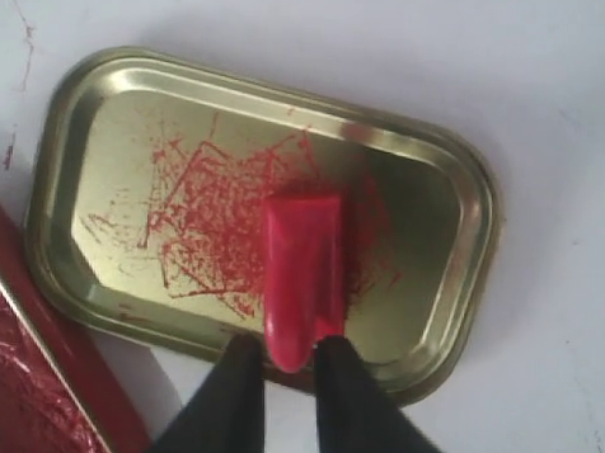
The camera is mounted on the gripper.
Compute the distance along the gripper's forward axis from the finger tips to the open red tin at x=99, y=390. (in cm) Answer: roughly 7.1 centimeters
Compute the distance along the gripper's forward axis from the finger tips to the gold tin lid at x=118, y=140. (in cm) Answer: roughly 9.2 centimeters
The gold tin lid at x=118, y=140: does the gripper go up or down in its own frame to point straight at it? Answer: up
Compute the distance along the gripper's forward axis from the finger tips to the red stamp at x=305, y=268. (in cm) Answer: roughly 4.5 centimeters
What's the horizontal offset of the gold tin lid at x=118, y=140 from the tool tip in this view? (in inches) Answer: left 2.0 inches
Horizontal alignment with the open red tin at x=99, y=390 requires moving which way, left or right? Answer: left
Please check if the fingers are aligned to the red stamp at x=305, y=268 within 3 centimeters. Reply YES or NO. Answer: YES
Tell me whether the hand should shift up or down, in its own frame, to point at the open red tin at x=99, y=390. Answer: down
